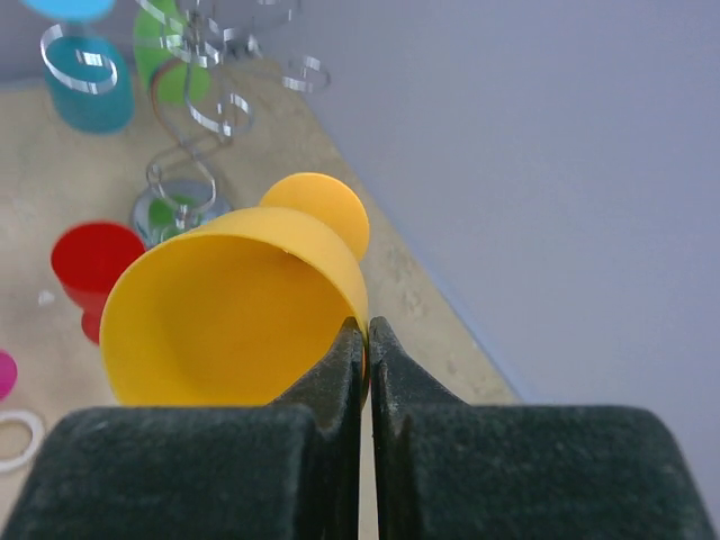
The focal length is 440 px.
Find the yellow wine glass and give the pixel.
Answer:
(225,321)

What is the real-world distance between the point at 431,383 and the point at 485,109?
1.923 ft

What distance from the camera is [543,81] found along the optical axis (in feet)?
1.741

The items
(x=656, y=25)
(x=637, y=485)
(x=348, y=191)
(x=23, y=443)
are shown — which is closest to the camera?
(x=637, y=485)

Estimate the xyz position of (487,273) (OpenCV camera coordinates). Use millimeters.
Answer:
(193, -3, 709)

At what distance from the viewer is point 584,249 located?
0.577m

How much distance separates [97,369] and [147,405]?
46.3 cm

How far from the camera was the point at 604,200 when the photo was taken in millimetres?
535

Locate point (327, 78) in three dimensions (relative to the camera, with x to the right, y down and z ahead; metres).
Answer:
(-0.070, -0.350, 0.778)

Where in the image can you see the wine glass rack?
(180,212)

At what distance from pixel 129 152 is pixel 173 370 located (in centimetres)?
63.6

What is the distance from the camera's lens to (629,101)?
18.72 inches

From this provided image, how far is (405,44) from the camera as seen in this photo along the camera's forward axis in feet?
2.134

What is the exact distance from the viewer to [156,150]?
699mm

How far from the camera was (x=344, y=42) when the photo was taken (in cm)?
73.3

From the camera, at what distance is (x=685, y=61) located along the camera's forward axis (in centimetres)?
42.9

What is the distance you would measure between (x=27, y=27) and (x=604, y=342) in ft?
3.124

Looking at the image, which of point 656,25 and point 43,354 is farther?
point 43,354

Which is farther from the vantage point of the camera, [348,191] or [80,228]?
[80,228]
